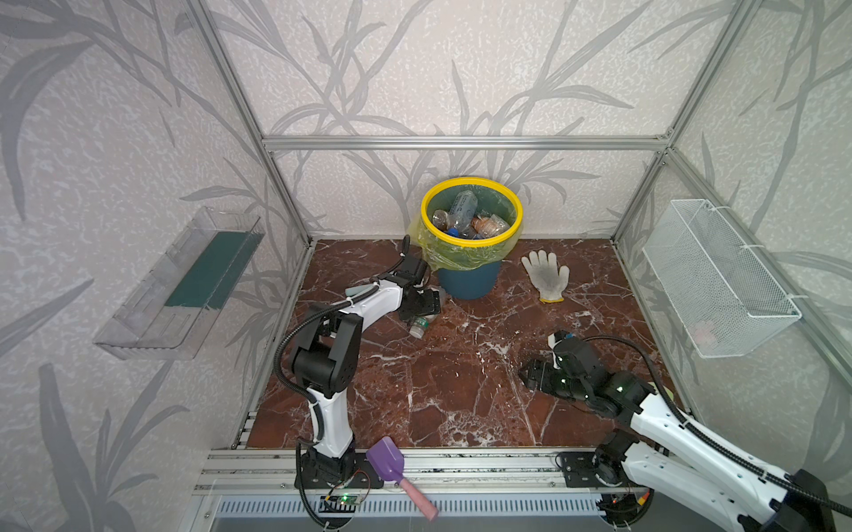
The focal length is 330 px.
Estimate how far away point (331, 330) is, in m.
0.563
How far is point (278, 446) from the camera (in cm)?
79.3
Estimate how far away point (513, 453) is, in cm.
78.5
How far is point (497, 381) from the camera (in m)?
0.892
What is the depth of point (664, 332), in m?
1.032
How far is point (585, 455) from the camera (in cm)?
76.8
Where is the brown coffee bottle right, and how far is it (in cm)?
(489, 227), 86.9 cm
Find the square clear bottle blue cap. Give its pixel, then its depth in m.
(464, 205), 0.937 m
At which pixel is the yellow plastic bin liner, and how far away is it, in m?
(439, 254), 0.880 m
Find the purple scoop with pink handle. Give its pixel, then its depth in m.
(383, 455), 0.762 m
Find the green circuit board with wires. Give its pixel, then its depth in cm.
(343, 498), 72.0 cm
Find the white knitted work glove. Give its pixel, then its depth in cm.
(551, 279), 110.5 cm
